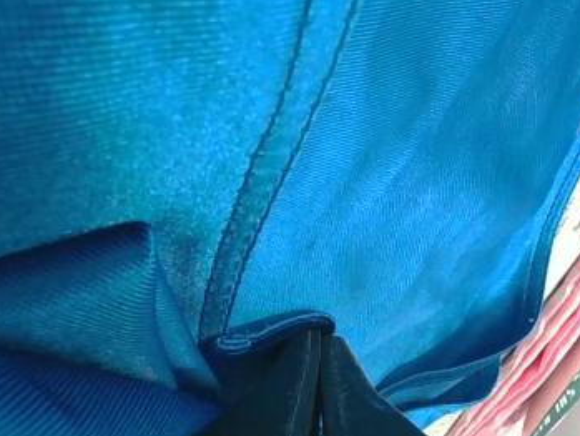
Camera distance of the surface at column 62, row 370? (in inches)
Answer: The depth is 3.3in.
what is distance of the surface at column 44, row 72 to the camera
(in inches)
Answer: Estimated at 2.7in.
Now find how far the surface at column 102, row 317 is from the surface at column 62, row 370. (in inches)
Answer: Around 0.3in, point to point.
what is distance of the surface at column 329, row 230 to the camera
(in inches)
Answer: It's about 5.1in away.
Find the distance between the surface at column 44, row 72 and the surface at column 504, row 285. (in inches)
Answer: It's about 7.6in.
